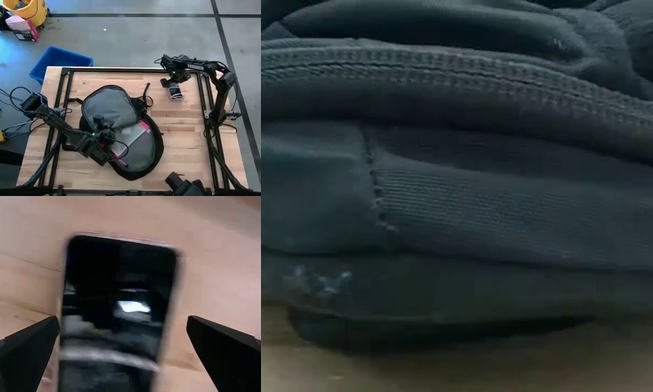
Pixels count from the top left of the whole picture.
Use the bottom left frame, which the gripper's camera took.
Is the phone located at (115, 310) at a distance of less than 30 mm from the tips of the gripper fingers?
yes

